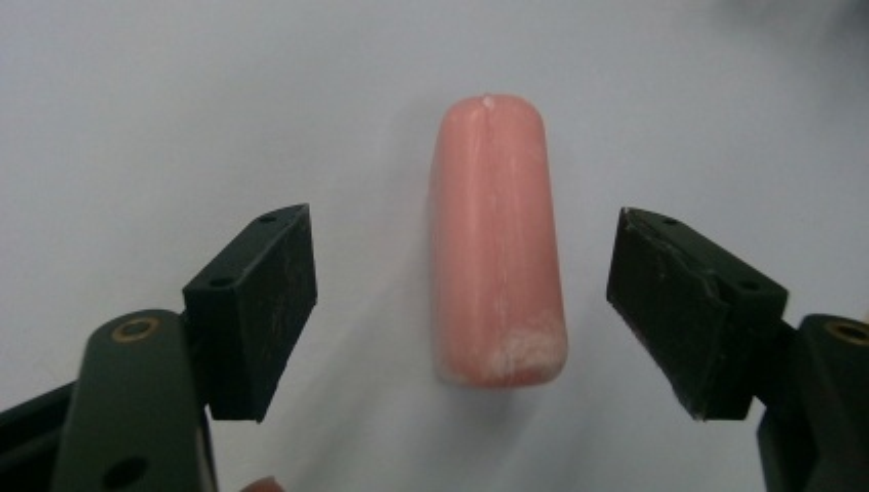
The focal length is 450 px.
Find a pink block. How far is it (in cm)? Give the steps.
Pixel: (497, 247)
Edge pixels: (485, 95), (503, 385)
Span in the image = √((503 - 485)² + (385 - 95)²) = 291 px
Physical span ≈ 7.7 cm
Distance from the camera = focal length × physical span / span in the image = 450 × 7.7 / 291 = 11.9 cm
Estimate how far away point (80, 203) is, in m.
0.159
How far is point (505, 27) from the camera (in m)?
0.194
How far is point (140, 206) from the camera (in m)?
0.160
